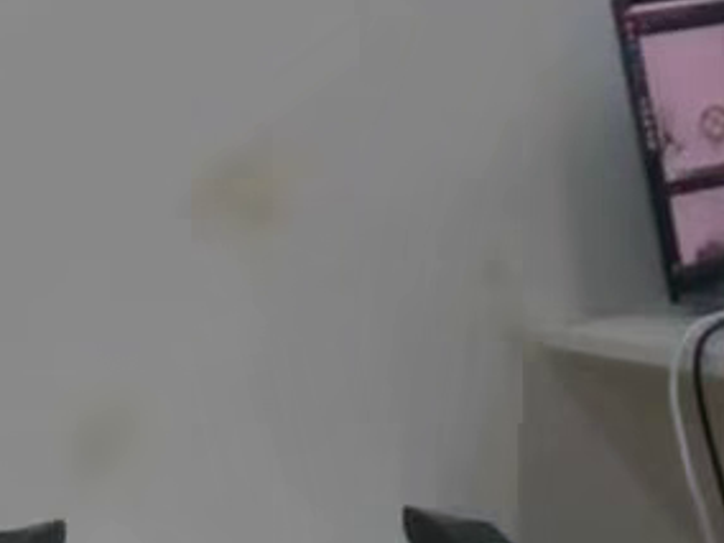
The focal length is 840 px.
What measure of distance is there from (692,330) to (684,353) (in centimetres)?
1.9

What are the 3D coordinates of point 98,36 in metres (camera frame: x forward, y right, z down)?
(0.667, -0.213, -0.190)

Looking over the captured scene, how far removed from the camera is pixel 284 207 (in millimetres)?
723

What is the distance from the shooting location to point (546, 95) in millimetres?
817

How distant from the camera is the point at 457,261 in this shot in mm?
782

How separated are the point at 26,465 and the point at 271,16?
0.425 m

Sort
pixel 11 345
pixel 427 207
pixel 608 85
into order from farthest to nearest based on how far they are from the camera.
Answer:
pixel 608 85 → pixel 427 207 → pixel 11 345

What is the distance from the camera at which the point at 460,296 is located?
2.567 feet

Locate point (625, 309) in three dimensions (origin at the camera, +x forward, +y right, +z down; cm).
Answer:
(84.0, 23.9, 3.8)

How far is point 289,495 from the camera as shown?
2.364 ft

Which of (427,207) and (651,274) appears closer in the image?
(427,207)

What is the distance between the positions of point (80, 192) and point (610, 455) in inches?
21.45

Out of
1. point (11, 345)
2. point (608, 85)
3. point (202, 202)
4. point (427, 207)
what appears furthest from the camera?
point (608, 85)

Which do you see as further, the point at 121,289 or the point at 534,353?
the point at 534,353

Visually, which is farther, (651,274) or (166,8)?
(651,274)

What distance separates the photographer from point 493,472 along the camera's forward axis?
793 mm

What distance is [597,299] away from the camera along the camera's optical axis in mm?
834

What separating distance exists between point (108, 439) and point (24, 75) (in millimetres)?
303

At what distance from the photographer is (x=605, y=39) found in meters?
0.840

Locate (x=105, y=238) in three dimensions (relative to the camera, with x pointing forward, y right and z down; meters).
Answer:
(0.667, -0.209, -0.028)

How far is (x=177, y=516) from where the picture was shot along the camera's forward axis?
26.94 inches

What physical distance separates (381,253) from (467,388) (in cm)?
14.7

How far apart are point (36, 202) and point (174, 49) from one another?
17.0 cm
